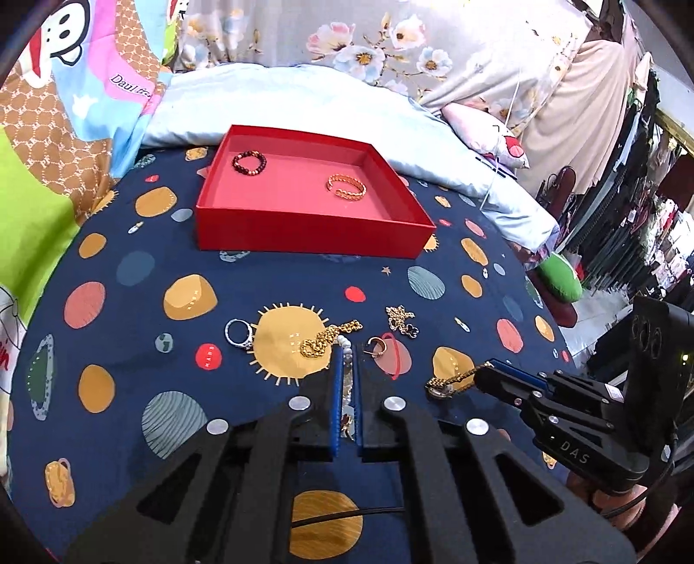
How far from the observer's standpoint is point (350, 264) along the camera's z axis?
267mm

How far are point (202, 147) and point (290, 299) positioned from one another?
12.89 inches

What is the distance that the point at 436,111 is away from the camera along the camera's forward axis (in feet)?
3.43

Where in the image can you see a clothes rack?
(629,217)

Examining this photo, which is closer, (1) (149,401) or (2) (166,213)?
(1) (149,401)

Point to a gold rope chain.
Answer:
(330,339)

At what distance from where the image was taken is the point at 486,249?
0.41 metres

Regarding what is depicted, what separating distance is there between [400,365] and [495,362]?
0.08 meters

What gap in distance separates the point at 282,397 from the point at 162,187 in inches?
11.48

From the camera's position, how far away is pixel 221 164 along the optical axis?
0.975 ft

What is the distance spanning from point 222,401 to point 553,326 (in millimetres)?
455

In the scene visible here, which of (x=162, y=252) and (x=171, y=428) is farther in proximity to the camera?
(x=162, y=252)

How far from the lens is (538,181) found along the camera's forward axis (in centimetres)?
108.7

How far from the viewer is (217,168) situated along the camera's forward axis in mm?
265

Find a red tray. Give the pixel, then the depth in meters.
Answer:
(304, 226), 0.230 meters

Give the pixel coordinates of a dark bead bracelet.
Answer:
(249,163)

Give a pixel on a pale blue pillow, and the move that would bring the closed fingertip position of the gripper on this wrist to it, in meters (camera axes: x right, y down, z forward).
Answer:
(304, 100), offset (-0.113, -0.515, 0.452)

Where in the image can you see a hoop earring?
(378, 346)

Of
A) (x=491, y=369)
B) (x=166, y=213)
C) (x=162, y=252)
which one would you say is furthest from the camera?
(x=166, y=213)

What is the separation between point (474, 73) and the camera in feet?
2.81

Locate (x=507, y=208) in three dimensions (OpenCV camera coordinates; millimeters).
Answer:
(425, -195, 598)

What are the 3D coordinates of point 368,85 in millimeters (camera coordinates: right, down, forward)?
(91, -858, 932)

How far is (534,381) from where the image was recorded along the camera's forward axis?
147 mm
